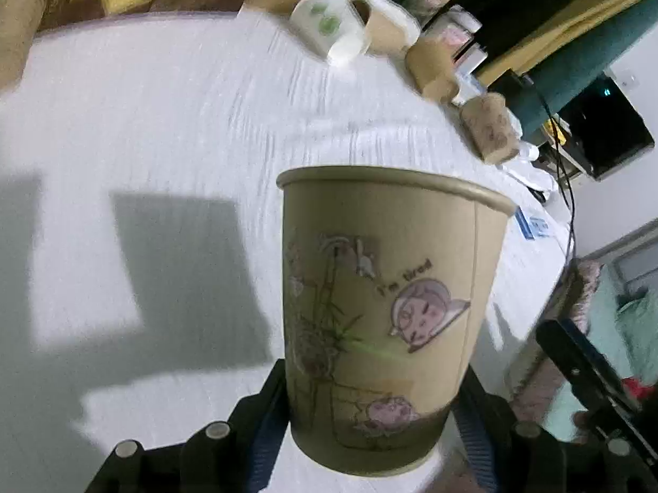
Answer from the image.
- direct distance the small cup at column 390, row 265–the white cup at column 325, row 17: 35.7 centimetres.
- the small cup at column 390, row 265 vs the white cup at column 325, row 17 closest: The small cup.
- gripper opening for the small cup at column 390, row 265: 5.5 centimetres.
